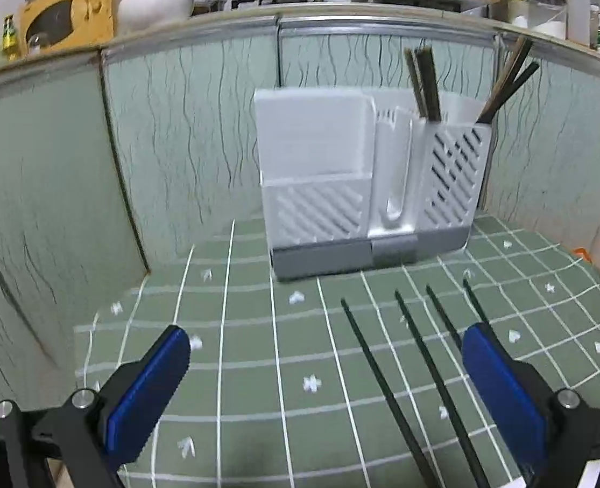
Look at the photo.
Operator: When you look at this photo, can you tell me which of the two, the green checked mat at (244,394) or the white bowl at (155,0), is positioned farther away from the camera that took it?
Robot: Of the green checked mat at (244,394) and the white bowl at (155,0), the camera is farther from the white bowl.
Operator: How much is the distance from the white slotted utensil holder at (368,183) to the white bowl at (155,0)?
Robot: The distance separating the white slotted utensil holder at (368,183) and the white bowl at (155,0) is roughly 65.2 centimetres.
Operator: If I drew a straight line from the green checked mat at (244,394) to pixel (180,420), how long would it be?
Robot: As the crow flies, the green checked mat at (244,394) to pixel (180,420) is 5.6 centimetres.
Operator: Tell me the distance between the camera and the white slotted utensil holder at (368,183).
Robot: The distance between the camera and the white slotted utensil holder at (368,183) comes out to 30.3 centimetres.
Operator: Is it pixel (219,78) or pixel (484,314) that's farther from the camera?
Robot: Between pixel (219,78) and pixel (484,314), the one lying at greater depth is pixel (219,78).
